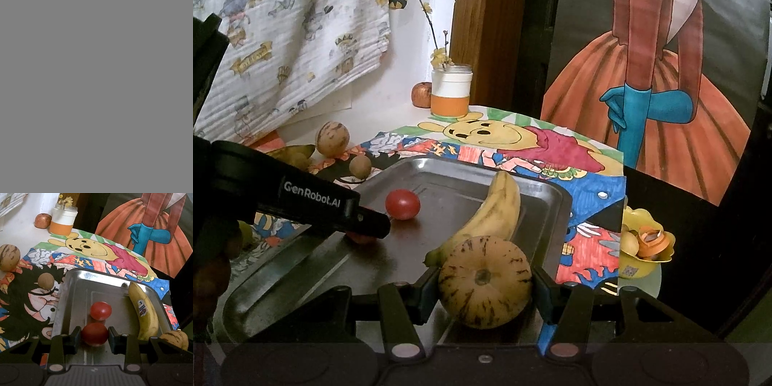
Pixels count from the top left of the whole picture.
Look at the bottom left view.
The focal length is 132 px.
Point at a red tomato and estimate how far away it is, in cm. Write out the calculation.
Location: (100, 311)
Opposite edges: (90, 310), (111, 312)
Apparent span = sqrt((111 - 90)^2 + (312 - 310)^2) = 21 px
True span ≈ 3.2 cm
Distance = focal length * true span / apparent span = 132 * 3.2 / 21 = 20.1 cm
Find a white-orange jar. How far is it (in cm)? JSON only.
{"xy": [63, 221], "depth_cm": 36.4}
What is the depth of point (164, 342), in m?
0.084
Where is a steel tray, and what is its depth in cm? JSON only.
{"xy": [74, 288], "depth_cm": 23.0}
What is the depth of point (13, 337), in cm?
13.2
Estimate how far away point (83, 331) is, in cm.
15.1
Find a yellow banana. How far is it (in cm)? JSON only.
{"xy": [144, 311], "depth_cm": 20.7}
